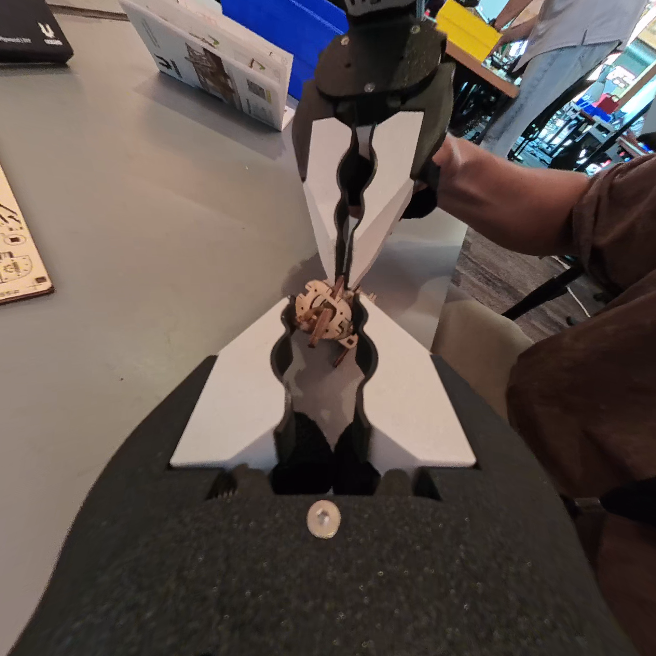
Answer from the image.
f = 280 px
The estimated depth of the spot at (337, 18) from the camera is 0.53 m.
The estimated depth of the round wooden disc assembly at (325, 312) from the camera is 0.13 m.
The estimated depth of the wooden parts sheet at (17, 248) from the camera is 0.16 m.
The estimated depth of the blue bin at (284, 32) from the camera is 0.41 m.
